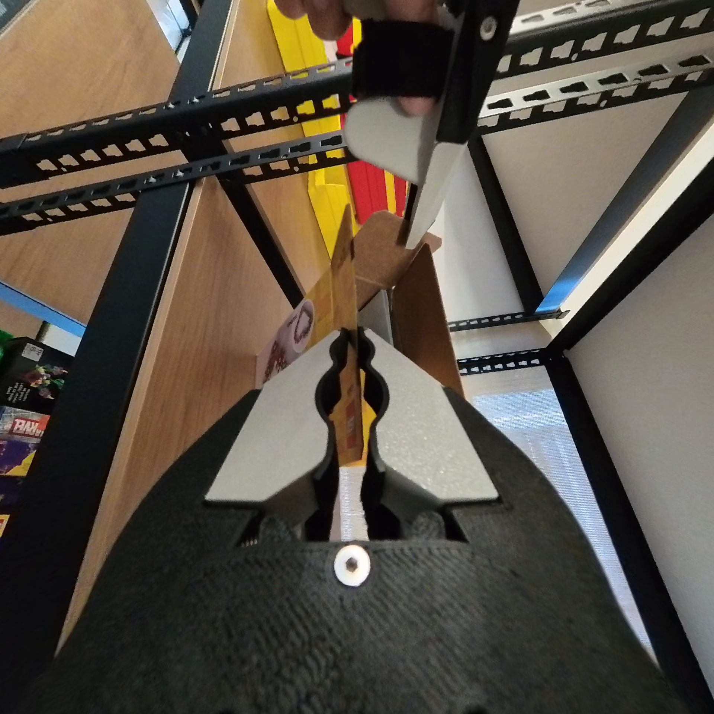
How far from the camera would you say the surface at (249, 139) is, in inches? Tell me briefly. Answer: Looking through the camera, the surface at (249, 139) is about 17.2 inches away.
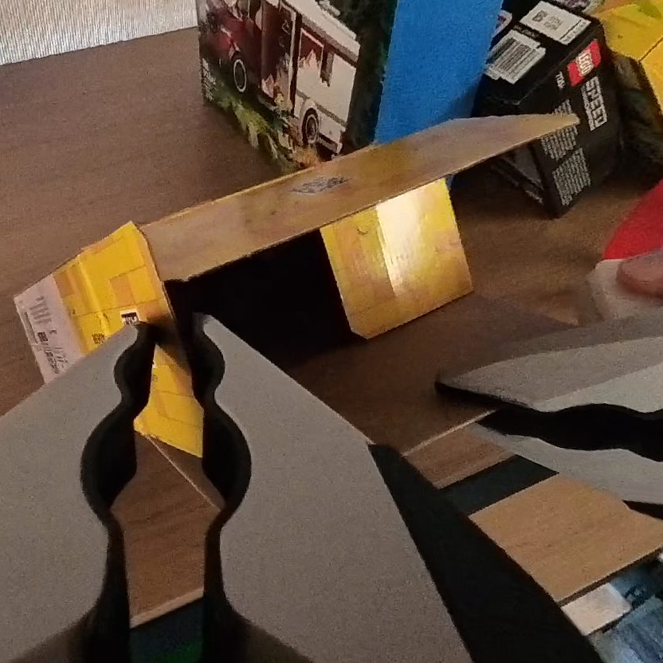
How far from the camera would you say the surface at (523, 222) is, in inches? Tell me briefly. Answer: Looking through the camera, the surface at (523, 222) is about 21.1 inches away.
